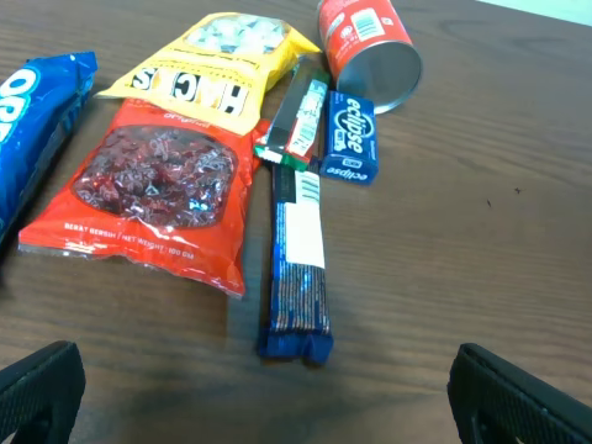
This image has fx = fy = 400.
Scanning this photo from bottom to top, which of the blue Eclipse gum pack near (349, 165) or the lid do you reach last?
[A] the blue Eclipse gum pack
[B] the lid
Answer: B
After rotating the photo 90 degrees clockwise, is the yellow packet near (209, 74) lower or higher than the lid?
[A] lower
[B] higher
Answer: B
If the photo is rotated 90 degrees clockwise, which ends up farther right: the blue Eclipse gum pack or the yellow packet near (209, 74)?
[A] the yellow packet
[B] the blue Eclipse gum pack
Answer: A
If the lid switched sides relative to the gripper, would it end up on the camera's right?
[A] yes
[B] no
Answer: B
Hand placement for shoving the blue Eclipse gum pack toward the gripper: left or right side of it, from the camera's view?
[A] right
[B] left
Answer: A
